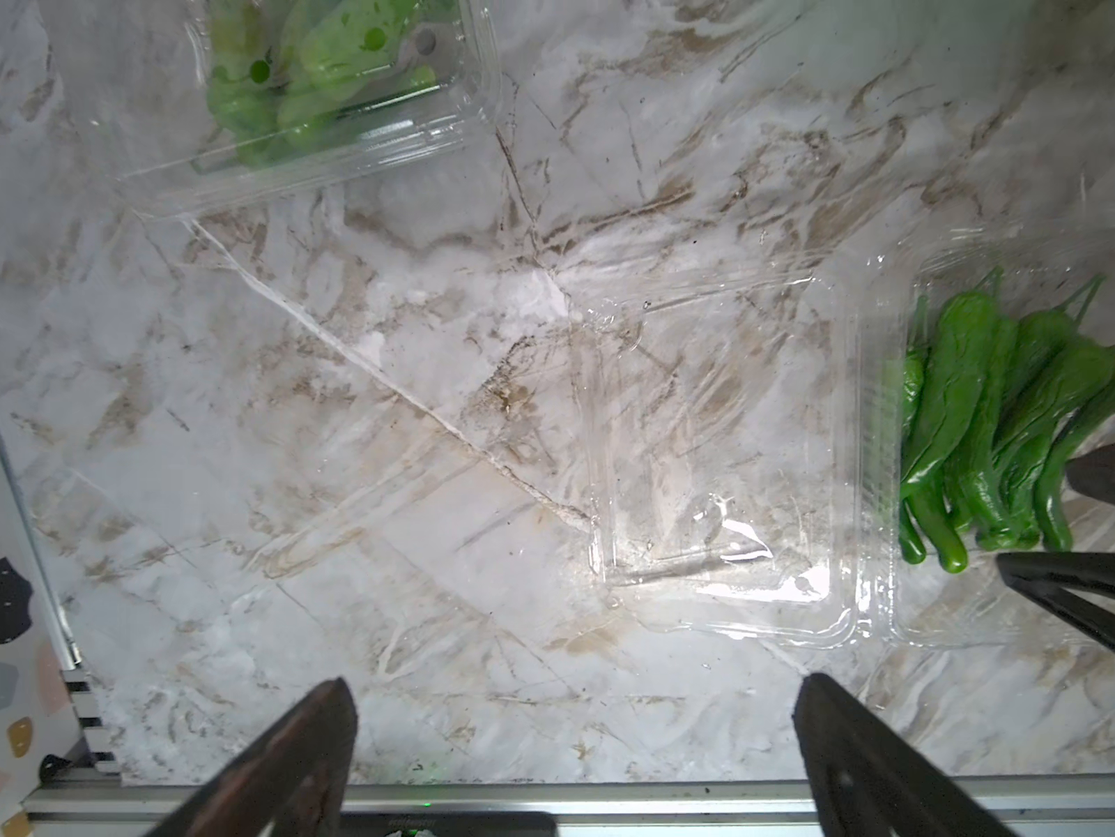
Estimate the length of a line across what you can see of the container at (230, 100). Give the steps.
True span ≈ 22.8 cm
Edge pixels: (70, 107), (495, 107)
Span in the image = 495 − 70 = 425 px
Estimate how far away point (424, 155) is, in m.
0.24
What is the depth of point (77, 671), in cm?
32.7
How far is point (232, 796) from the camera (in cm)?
6.4
